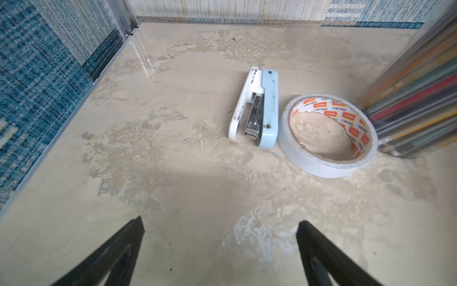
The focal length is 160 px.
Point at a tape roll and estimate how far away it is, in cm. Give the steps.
Pixel: (326, 104)
Edges: (309, 173), (345, 100)
Size in pixels = √((345 - 309)² + (173 - 100)²) = 81 px
True size ≈ 9.2 cm
Distance = focal length × true size / size in pixels = 160 × 9.2 / 81 = 18.2 cm
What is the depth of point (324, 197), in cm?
15.3
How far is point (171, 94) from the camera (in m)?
0.233
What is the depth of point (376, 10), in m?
0.304
